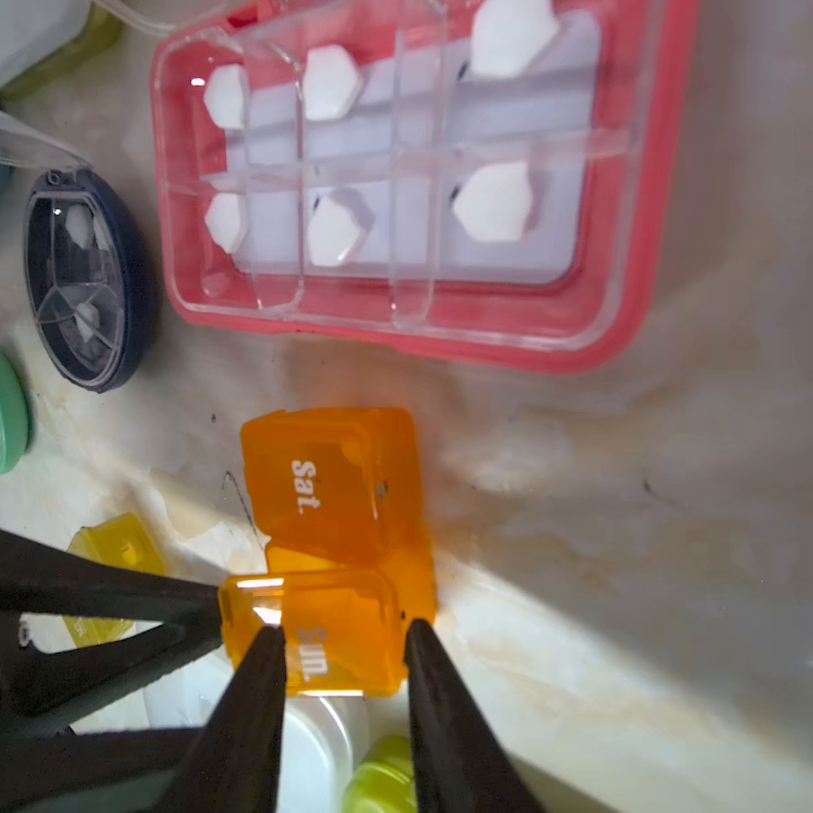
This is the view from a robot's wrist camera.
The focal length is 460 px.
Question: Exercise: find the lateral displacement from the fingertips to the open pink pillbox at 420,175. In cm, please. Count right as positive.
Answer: 1.5

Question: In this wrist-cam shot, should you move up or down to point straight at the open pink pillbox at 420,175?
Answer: up

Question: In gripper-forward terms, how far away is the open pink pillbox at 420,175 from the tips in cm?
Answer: 4.2

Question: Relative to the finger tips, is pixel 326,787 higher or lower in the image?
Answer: lower

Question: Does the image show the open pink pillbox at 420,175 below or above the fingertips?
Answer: above

